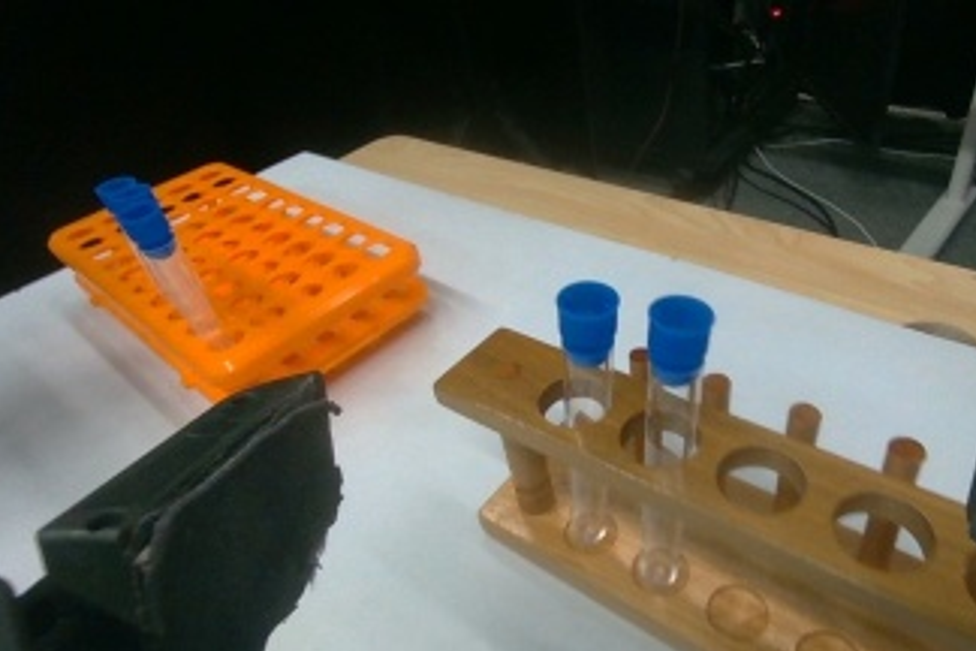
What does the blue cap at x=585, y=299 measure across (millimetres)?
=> ~15 millimetres
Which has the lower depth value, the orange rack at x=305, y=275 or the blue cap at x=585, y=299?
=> The blue cap
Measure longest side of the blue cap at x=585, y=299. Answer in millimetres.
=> ~21 millimetres
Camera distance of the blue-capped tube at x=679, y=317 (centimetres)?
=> ~16.0 centimetres
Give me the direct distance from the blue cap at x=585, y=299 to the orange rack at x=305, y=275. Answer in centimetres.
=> ~23.3 centimetres
